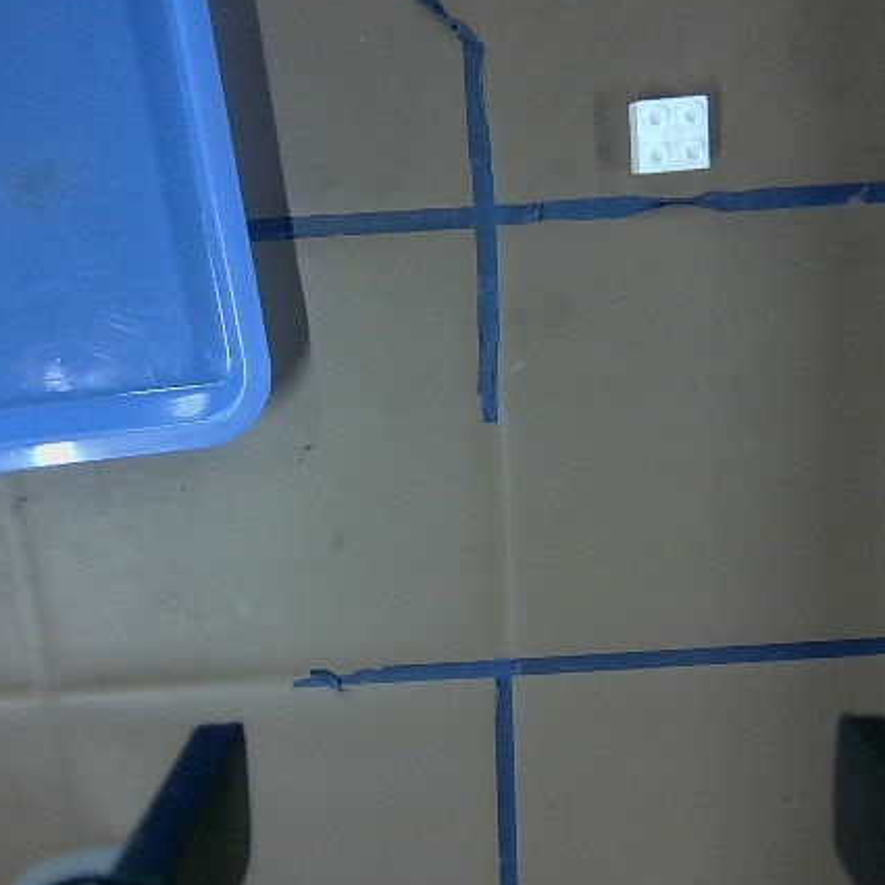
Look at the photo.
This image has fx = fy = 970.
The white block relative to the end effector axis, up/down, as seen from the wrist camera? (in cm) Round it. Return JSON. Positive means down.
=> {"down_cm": -15}
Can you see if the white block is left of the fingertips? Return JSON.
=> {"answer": false}
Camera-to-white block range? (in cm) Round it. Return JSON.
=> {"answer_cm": 43}
